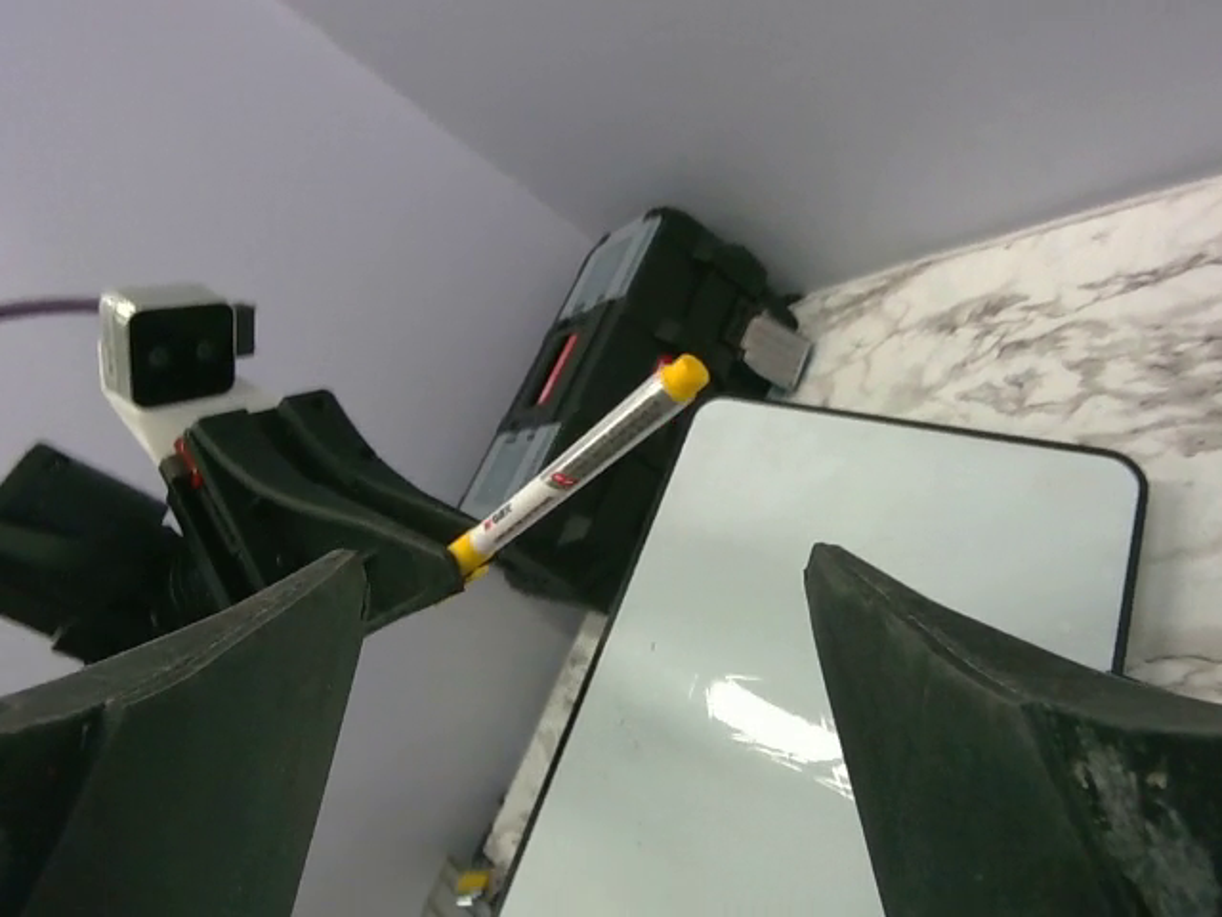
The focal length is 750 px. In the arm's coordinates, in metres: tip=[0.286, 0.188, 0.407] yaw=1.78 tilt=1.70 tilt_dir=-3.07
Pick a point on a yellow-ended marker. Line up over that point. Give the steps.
Yellow-ended marker: at (676, 383)
Going straight down, the gripper lands: below the image
Gap right in the image ~ 0.021 m
Gap up in the image ~ 0.051 m
Image right, in the arm's axes = (cos(yaw), sin(yaw)) = (cos(1.78), sin(1.78)) = (-0.208, 0.978)
Image up, in the arm's axes = (-sin(yaw), cos(yaw)) = (-0.978, -0.208)
Move = gap right * image right + gap up * image up = 0.021 * (-0.208, 0.978) + 0.051 * (-0.978, -0.208) = (-0.054, 0.010) m
Goal = tip + move = (0.286, 0.188) + (-0.054, 0.010) = (0.232, 0.198) m
Length of the move = sqrt((-0.054)**2 + 0.010**2) = 0.055 m
Lined up before moving (within 0.02 m)? 0.055 >= 0.02, so no
